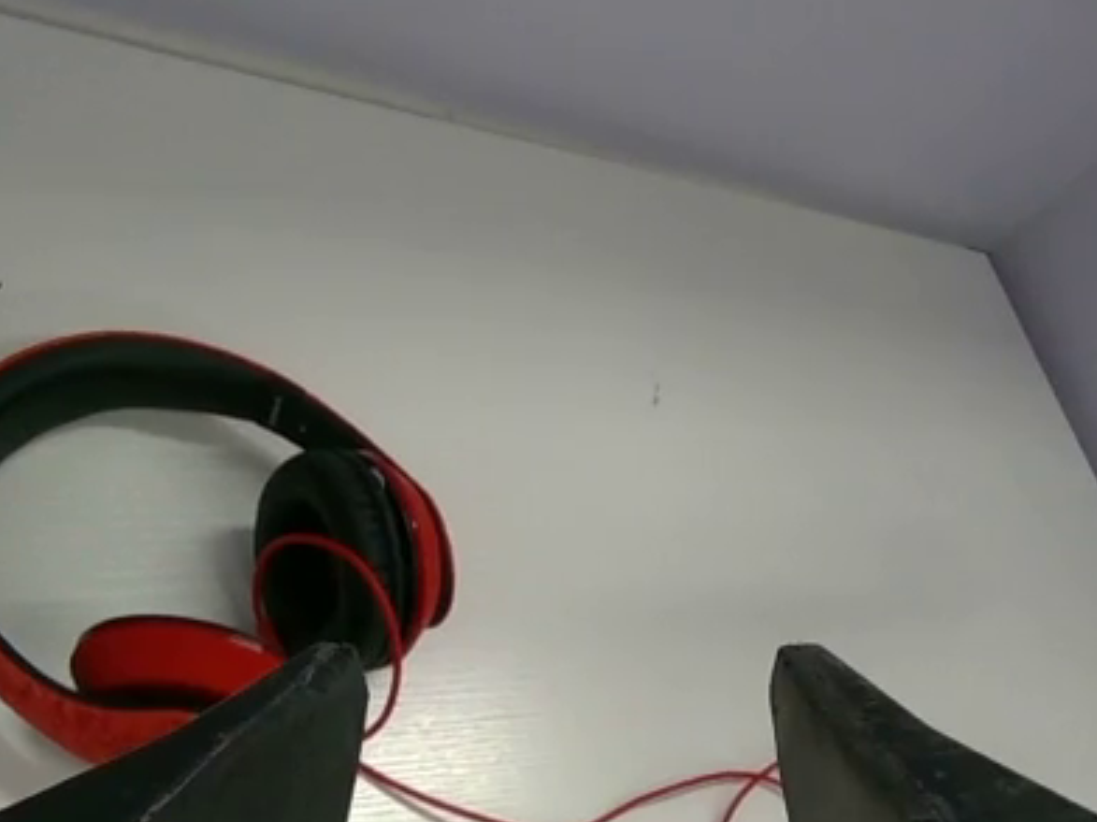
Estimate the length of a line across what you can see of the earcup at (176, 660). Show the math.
Physical size: about 2.8 cm
Edge pixels: (174, 707), (178, 617)
Apparent size = sqrt((178 - 174)^2 + (707 - 617)^2) = 90 px
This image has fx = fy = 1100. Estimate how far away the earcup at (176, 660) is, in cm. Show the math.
Distance = focal length * physical size / apparent size = 1100 * 2.8 / 90 = 34.2 cm
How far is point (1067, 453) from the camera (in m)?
0.886
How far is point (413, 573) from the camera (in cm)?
40.3
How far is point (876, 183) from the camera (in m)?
0.865
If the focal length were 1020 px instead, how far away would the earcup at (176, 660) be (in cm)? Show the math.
Distance = focal length * physical size / apparent size = 1020 * 2.8 / 90 = 31.7 cm
